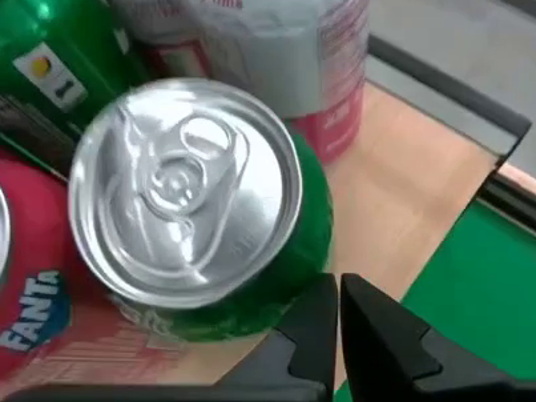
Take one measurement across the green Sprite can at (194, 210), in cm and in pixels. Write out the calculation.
Actual span ≈ 5.6 cm
Edge pixels: (115, 297), (278, 120)
Span in the image = sqrt((278 - 115)^2 + (297 - 120)^2) = 241 px
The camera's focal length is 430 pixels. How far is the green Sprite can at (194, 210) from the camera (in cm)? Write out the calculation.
Distance = focal length * actual span / span in the image = 430 * 5.6 / 241 = 10.0 cm
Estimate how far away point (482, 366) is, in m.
0.062
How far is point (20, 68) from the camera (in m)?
0.134
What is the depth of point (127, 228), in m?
0.099
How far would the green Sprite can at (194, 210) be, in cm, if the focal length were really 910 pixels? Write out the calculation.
Distance = focal length * actual span / span in the image = 910 * 5.6 / 241 = 21.1 cm
